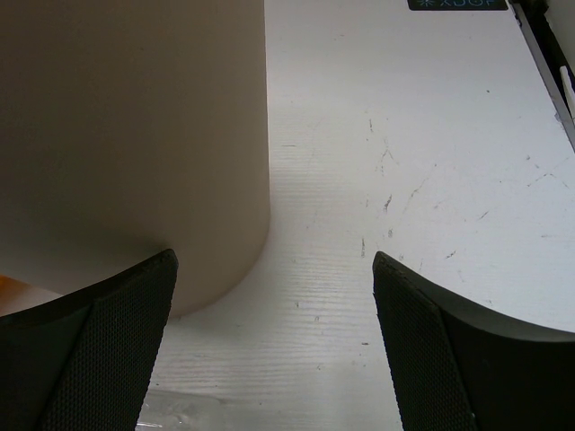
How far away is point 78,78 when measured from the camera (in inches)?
2.96

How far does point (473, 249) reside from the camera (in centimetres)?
25.9

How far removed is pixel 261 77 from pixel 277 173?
153 millimetres

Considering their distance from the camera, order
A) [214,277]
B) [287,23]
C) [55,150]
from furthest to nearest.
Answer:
[287,23] > [214,277] > [55,150]

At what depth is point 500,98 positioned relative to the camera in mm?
329

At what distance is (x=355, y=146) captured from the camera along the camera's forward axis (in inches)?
12.07

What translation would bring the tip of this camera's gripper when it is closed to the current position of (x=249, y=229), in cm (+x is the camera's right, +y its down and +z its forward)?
(-1.7, -1.1, 6.0)

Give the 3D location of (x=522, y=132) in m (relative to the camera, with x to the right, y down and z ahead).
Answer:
(0.209, -0.079, 0.310)

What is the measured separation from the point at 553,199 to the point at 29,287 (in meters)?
0.407

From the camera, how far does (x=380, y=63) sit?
1.164 ft

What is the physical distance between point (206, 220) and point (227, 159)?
0.030 m

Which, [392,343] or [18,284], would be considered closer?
[392,343]

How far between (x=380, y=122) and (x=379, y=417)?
23.6 centimetres

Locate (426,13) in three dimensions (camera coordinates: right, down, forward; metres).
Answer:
(0.156, -0.234, 0.391)

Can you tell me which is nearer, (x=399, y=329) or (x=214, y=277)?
(x=399, y=329)

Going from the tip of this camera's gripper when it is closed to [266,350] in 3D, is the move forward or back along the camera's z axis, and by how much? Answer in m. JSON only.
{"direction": "forward", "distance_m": 0.081}

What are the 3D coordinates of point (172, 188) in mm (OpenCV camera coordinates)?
(-40, -11, 120)

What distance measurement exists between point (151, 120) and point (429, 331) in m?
0.091

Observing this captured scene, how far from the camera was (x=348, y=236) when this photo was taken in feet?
0.875

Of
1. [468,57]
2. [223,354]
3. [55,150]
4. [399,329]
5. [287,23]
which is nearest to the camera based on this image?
[55,150]

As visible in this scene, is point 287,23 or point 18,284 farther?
point 287,23

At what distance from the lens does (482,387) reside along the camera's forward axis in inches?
2.51

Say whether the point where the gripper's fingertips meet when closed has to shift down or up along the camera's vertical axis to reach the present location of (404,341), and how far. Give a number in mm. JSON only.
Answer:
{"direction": "down", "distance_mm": 20}

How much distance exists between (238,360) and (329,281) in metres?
0.081

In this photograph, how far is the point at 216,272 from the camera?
204mm

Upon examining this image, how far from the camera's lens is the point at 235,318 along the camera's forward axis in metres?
0.241

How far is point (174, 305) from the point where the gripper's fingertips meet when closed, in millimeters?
98
